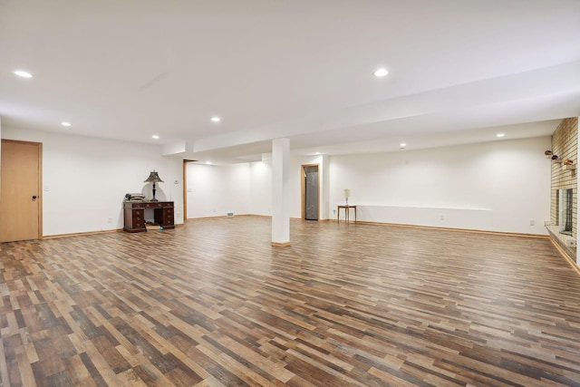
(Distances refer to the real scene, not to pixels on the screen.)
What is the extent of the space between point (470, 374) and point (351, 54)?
2849mm

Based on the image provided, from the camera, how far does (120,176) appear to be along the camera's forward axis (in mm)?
8148

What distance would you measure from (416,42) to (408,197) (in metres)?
7.32

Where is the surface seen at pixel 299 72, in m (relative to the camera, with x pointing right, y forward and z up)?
(0.11, 3.30, 1.44)

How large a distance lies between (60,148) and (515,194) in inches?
463

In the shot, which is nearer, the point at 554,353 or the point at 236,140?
the point at 554,353

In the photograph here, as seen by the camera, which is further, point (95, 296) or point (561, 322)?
point (95, 296)

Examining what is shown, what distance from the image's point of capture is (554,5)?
6.82 feet

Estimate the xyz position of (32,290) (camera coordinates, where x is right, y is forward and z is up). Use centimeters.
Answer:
(-298, 322, -112)

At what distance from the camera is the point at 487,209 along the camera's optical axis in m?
7.68

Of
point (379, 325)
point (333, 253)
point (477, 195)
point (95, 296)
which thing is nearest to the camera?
point (379, 325)

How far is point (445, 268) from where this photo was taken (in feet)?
13.5

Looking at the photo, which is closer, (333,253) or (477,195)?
(333,253)

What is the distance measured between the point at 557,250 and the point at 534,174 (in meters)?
2.52

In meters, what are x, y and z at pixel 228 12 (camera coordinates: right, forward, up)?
(-0.48, 2.17, 1.41)

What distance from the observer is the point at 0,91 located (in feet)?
13.0

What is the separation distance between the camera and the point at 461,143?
26.0 feet

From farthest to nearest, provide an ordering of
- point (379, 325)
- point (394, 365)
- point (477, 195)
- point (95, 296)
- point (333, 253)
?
1. point (477, 195)
2. point (333, 253)
3. point (95, 296)
4. point (379, 325)
5. point (394, 365)

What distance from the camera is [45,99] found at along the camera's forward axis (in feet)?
14.1

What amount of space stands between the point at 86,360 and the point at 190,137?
20.9ft

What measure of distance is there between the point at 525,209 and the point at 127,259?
9.12 metres

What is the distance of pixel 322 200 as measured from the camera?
10766 millimetres

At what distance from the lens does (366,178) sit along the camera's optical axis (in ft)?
33.0
